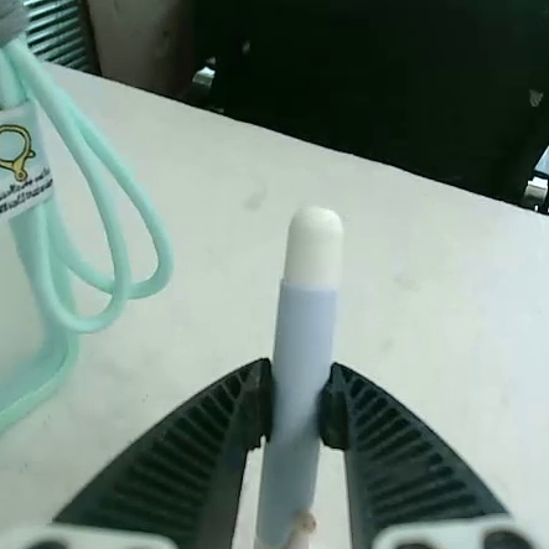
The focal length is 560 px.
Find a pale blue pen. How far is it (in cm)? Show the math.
Position in the image: (299, 321)
Edge pixels: (272, 393), (319, 398)
Apparent span = sqrt((319 - 272)**2 + (398 - 393)**2) = 47 px
Real span ~ 1.1 cm
Depth = focal length * real span / apparent span = 560 * 1.1 / 47 = 13.1 cm
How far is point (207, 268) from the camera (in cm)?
33.4
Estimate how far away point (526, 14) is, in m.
0.54
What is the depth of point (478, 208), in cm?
44.8
